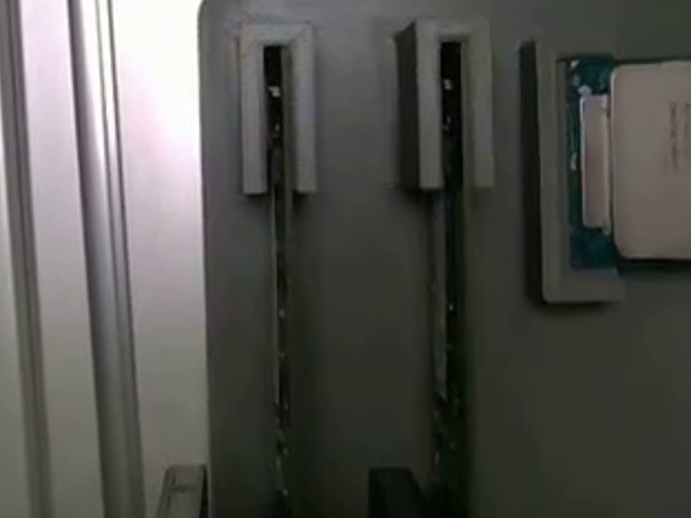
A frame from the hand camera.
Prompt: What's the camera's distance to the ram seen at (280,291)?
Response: 19.7cm

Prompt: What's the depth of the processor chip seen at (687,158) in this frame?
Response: 19.5cm

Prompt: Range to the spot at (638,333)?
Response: 21.2cm

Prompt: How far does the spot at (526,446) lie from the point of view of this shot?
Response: 21.2cm

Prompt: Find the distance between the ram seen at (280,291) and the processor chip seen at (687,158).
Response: 9.2cm

